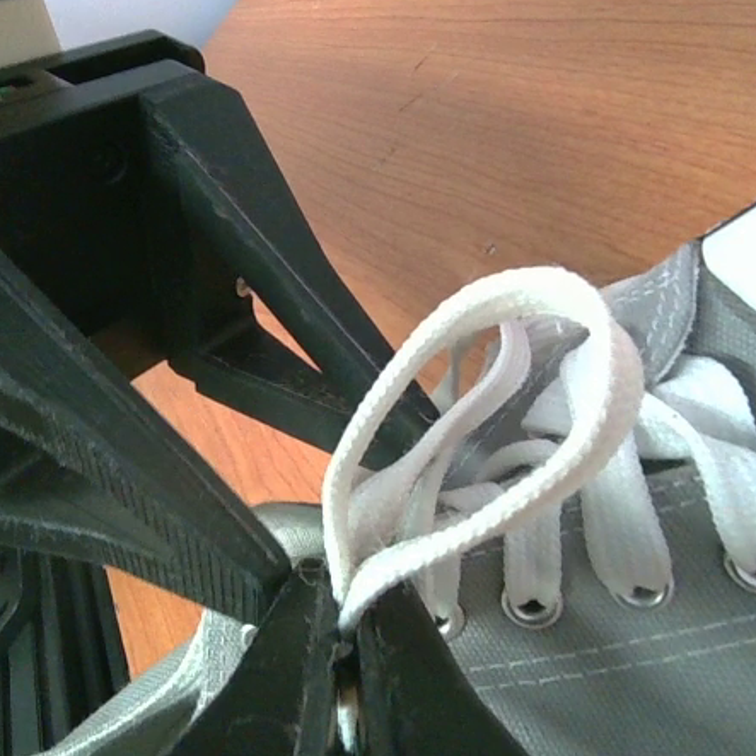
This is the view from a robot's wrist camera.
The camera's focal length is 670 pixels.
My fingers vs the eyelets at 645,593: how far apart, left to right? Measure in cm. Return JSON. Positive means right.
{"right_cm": 4.8}

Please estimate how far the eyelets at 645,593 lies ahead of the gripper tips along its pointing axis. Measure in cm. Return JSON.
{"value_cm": 0.8}

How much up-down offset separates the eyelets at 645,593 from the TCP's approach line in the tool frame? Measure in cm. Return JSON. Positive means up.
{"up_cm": -0.8}

